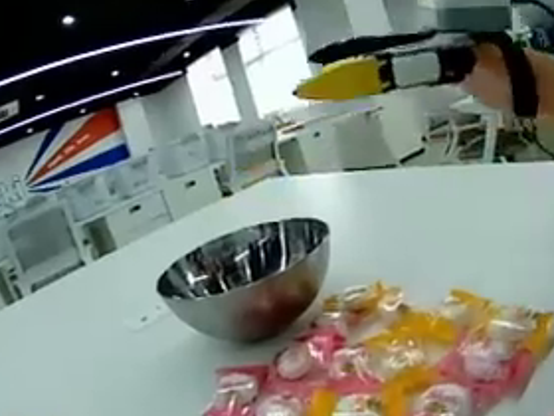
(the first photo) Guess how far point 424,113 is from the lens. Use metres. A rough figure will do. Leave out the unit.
4.6

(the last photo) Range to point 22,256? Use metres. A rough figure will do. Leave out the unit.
2.0

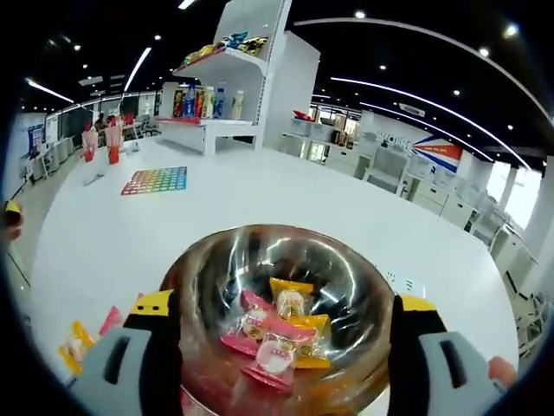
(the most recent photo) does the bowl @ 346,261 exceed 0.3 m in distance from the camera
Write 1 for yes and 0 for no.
0

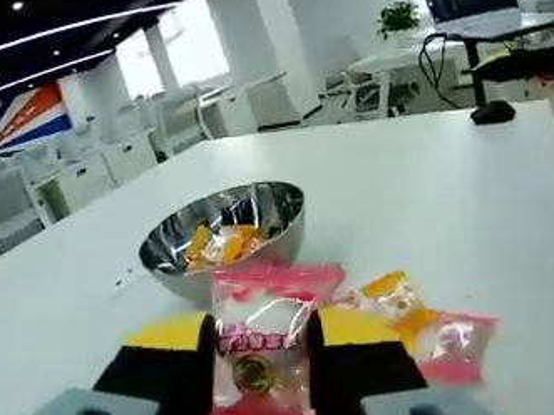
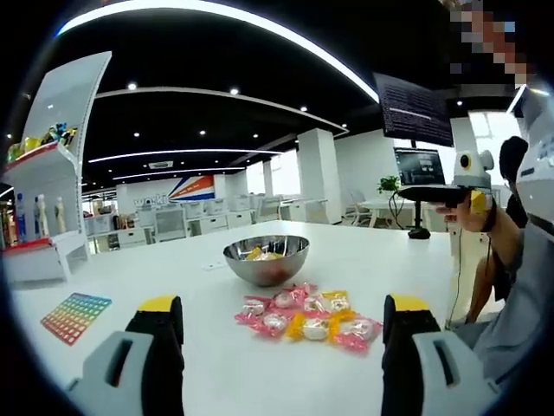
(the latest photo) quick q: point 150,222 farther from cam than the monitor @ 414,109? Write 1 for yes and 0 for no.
1

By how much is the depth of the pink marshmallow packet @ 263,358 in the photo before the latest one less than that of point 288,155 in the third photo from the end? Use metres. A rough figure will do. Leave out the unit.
0.9

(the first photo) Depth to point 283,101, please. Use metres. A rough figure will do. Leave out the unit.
5.7

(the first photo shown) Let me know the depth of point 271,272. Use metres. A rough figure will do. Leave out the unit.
0.5

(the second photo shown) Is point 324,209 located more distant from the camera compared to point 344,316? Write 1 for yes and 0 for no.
1

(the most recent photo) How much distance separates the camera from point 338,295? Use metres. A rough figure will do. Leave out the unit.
0.3

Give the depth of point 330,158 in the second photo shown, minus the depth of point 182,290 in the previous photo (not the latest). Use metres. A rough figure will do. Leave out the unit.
1.8

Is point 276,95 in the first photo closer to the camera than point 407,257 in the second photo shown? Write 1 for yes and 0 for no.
0

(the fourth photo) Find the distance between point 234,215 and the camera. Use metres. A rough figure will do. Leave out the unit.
2.6

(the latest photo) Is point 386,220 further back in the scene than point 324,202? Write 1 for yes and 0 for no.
0

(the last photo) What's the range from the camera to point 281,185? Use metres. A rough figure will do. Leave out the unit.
5.9

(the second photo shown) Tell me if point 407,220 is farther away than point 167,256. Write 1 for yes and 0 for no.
1

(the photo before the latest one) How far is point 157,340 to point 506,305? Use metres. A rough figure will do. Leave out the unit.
0.3

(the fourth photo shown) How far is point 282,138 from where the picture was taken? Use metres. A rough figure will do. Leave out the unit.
5.2

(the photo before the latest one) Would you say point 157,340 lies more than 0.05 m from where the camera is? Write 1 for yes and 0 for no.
1

